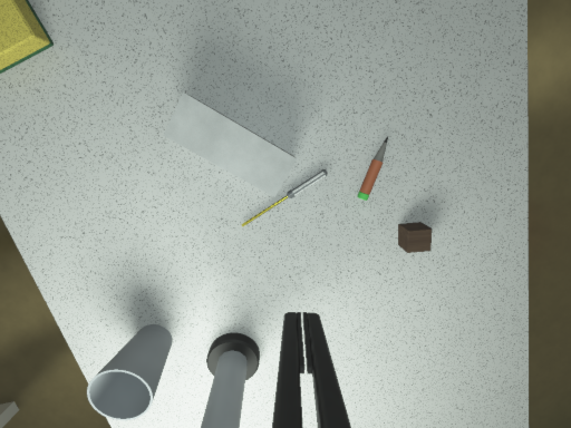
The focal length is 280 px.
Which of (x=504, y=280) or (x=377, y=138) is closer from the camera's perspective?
(x=377, y=138)

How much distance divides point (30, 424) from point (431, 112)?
6.789ft

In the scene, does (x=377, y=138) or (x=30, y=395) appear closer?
(x=377, y=138)

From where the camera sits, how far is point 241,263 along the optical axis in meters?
0.45

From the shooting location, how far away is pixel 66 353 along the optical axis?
4.077 feet

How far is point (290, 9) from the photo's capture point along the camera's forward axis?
358 mm

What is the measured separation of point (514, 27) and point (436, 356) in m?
0.53

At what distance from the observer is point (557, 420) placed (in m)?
1.43

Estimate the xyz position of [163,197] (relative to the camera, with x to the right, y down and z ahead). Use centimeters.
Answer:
(-18.3, -2.4, 41.6)

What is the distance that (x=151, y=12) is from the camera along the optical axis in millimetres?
355

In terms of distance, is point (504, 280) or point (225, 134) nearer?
point (225, 134)

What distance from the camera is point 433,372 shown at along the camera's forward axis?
0.51m

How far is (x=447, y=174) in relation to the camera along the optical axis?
1.375 ft

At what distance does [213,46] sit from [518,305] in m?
0.64

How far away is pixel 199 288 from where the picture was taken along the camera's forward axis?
0.46 m

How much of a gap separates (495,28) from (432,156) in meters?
0.18

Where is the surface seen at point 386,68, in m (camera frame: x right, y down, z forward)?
(0.138, -0.198, 0.379)
